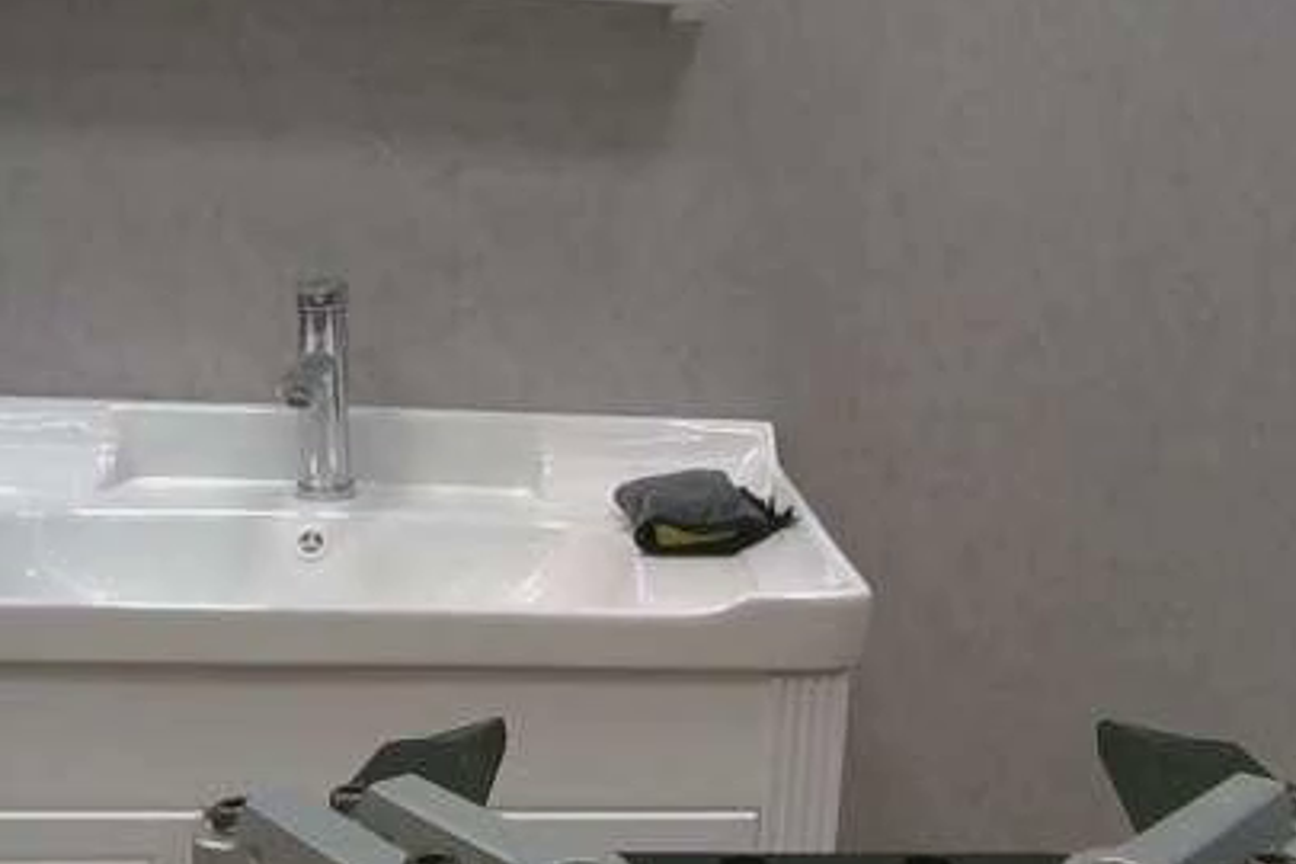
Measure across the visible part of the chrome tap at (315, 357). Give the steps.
True span: about 18.8 cm
Edge pixels: (313, 279), (320, 497)
Span in pixels = sqrt((320 - 313)^2 + (497 - 279)^2) = 218 px
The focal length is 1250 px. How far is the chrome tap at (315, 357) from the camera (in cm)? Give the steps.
Depth = focal length * true span / span in pixels = 1250 * 18.8 / 218 = 107.8 cm
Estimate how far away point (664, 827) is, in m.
0.757
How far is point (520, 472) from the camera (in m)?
1.137
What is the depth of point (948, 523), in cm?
123.0
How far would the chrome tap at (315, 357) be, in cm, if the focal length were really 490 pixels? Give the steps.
Depth = focal length * true span / span in pixels = 490 * 18.8 / 218 = 42.3 cm
